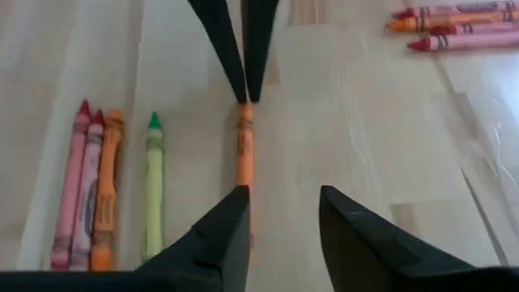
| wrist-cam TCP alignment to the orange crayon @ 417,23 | right 9 cm, up 6 cm |
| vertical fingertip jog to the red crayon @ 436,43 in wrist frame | up 5 cm |
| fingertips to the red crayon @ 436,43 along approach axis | 12 cm |
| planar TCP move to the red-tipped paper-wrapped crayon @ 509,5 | right 16 cm, up 7 cm |
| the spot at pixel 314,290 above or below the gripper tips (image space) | below |
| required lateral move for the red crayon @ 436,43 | right |
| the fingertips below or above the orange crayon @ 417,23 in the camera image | below |
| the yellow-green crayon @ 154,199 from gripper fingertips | 8 cm |
